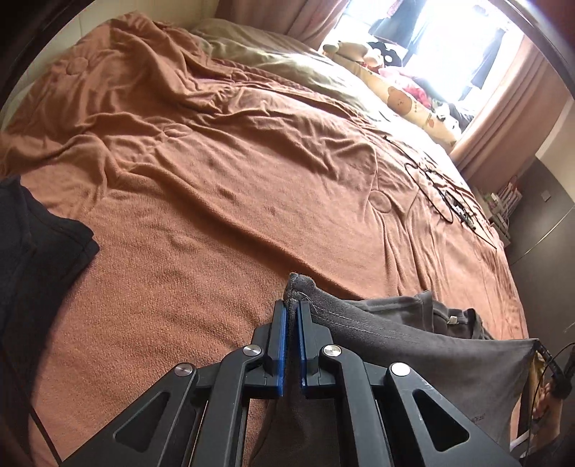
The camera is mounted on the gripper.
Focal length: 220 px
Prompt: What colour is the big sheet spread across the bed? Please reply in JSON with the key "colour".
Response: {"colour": "brown"}

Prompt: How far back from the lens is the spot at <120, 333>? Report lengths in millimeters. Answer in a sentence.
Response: The spot at <120, 333> lies at roughly 134 mm from the camera.

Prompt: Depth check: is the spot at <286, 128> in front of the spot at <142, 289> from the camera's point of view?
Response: Nope

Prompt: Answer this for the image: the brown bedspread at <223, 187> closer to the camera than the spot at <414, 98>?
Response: Yep

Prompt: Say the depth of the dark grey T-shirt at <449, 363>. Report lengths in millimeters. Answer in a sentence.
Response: Relative to the camera, the dark grey T-shirt at <449, 363> sits at a depth of 157 mm.

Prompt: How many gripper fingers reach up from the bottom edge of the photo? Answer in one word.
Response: Two

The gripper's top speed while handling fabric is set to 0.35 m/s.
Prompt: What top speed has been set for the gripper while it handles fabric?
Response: The top speed is set to 0.35 m/s.

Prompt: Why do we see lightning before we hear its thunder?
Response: Light travels much faster than sound, so the flash reaches us first.

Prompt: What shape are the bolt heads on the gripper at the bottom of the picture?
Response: The bolt heads are round.

